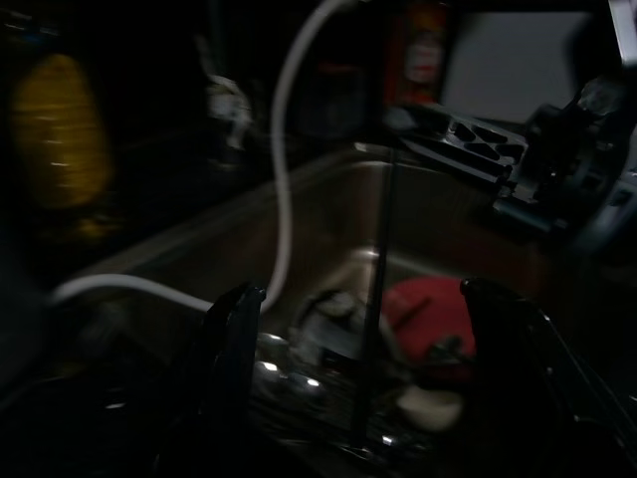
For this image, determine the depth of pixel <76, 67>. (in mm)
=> 347mm.
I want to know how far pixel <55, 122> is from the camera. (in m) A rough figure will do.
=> 0.35m.
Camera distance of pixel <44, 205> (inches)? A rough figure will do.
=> 14in.
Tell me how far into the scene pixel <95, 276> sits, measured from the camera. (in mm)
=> 328mm.
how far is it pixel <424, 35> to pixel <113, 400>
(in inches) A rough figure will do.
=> 25in.
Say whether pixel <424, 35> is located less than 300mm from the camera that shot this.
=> No.
